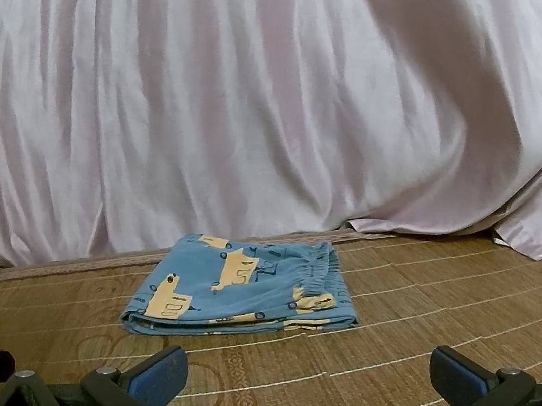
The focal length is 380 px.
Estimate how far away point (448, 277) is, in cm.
44.9
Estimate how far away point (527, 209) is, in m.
0.52
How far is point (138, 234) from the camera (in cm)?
53.2
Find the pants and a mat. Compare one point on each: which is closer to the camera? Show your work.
Pants: at (244, 294), depth ≈ 36.0 cm
Mat: at (505, 339), depth ≈ 32.2 cm
Depths: 32.2 < 36.0
Closer: mat
